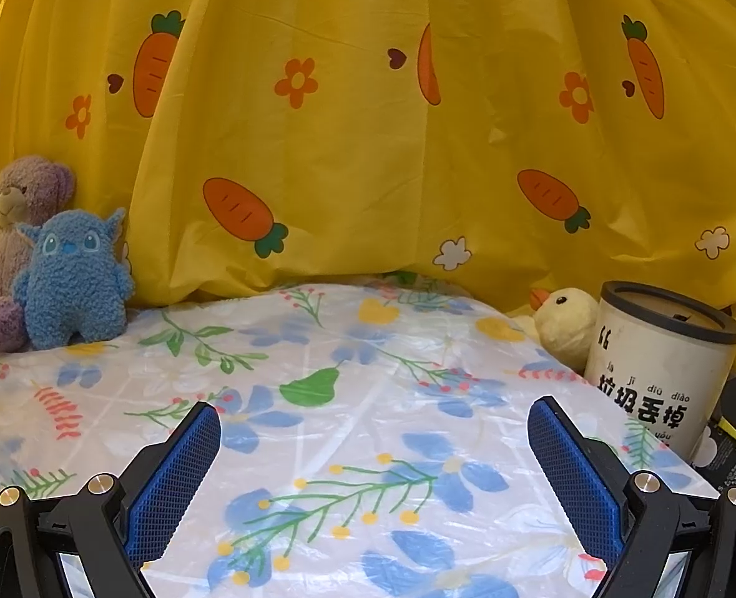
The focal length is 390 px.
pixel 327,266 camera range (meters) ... 0.62
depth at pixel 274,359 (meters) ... 0.45
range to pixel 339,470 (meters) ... 0.29
